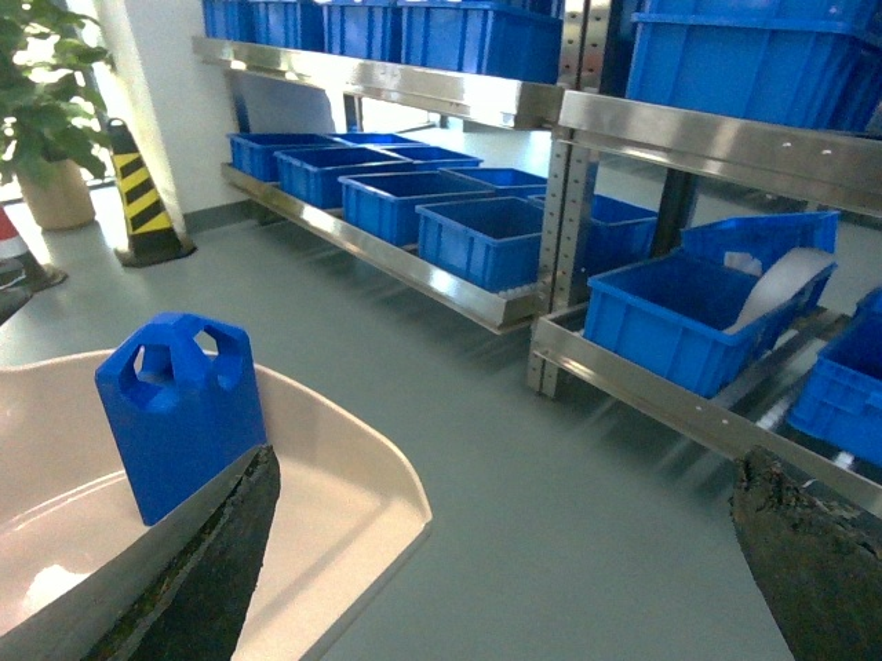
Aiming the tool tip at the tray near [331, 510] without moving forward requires 0.062 meters to the left and 0.119 meters down.
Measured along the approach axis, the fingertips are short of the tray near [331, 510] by 0.099 meters.
